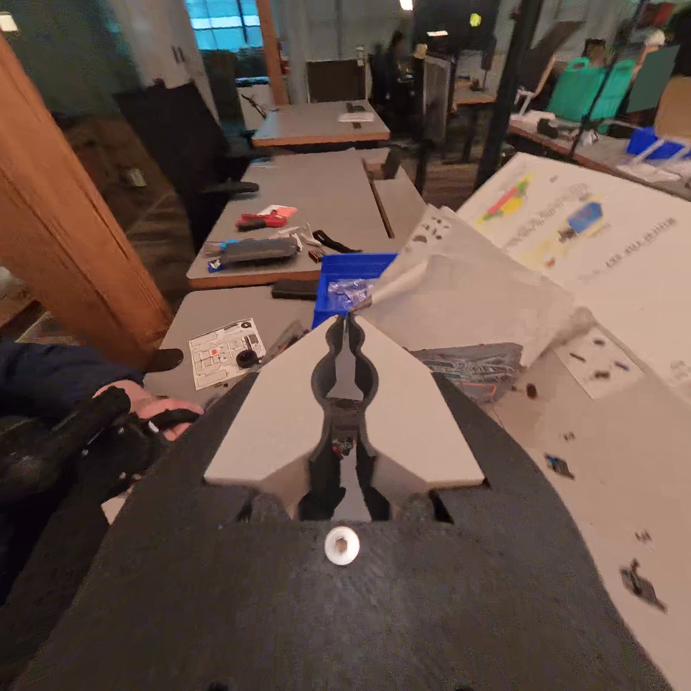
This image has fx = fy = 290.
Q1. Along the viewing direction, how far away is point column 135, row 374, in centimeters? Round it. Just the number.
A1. 45

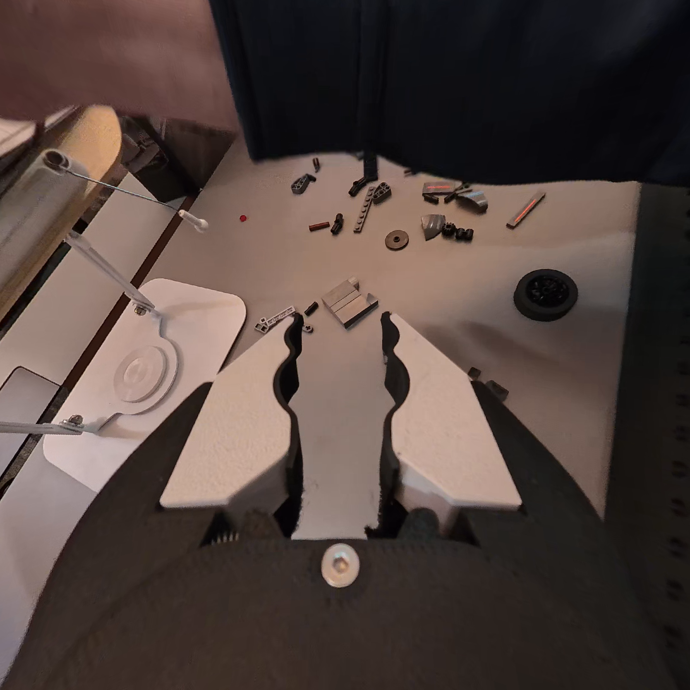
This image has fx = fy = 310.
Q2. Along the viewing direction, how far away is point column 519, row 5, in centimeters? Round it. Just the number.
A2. 10

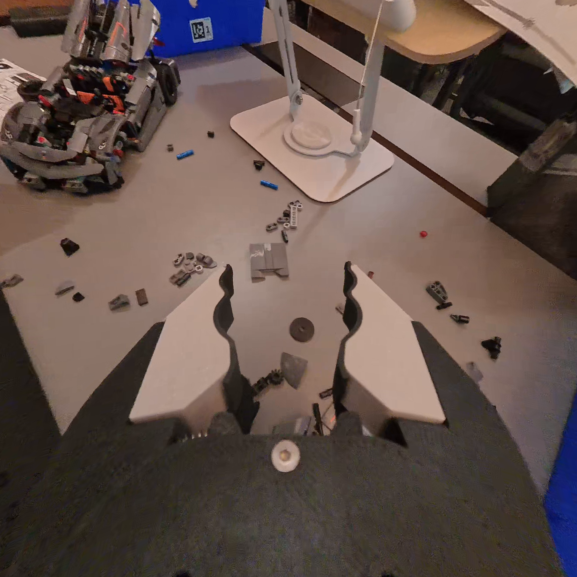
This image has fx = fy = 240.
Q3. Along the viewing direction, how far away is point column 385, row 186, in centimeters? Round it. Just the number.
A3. 34

